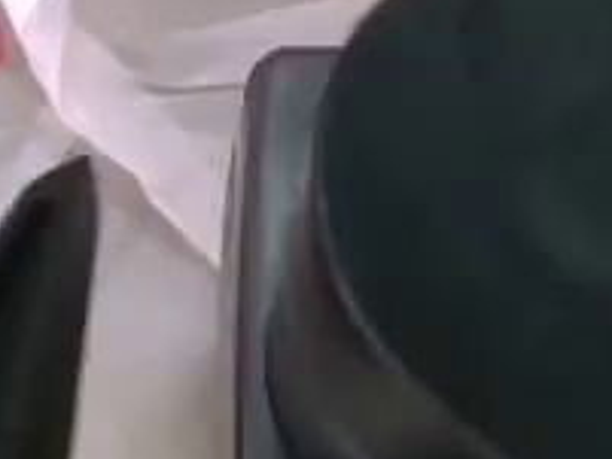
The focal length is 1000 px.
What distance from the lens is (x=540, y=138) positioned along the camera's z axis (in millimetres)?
50

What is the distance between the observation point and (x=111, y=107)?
7.50 inches

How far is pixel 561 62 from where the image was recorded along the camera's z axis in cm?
5.2

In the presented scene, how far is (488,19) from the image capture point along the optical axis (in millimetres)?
52

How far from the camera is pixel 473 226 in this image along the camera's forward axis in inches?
1.96

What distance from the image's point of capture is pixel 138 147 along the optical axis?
7.55 inches

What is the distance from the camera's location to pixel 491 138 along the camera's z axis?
50 millimetres

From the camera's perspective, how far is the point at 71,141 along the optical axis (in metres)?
0.197

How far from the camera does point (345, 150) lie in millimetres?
50
